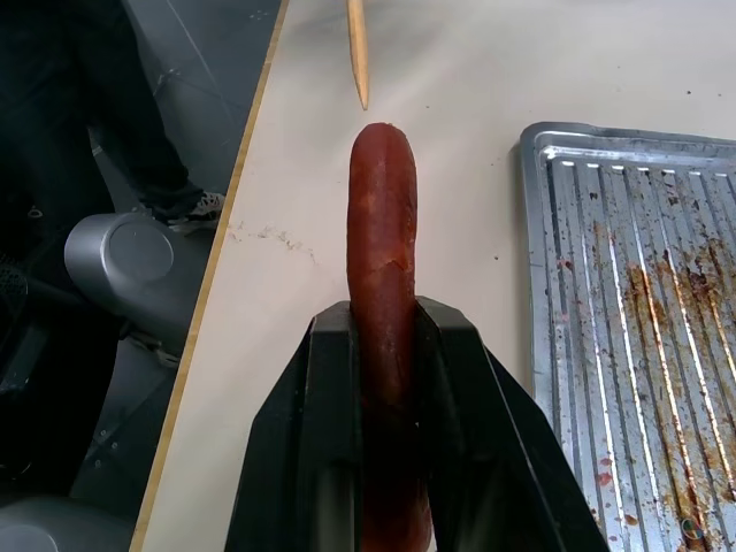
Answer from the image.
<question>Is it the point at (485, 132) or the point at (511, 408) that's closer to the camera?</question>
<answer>Comparing the point at (485, 132) with the point at (511, 408), the nearer to the camera is the point at (511, 408).</answer>
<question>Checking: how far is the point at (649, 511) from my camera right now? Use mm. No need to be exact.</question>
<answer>The point at (649, 511) has a depth from the camera of 158mm.</answer>
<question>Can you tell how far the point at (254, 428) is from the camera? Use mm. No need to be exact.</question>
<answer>The z-distance from the camera to the point at (254, 428) is 64mm.</answer>
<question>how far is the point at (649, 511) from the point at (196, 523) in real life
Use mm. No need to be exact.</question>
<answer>The point at (196, 523) and the point at (649, 511) sit about 163mm from each other.</answer>
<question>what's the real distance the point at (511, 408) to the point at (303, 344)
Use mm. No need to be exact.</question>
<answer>In the real scene, the point at (511, 408) and the point at (303, 344) are separated by 35mm, point to point.</answer>
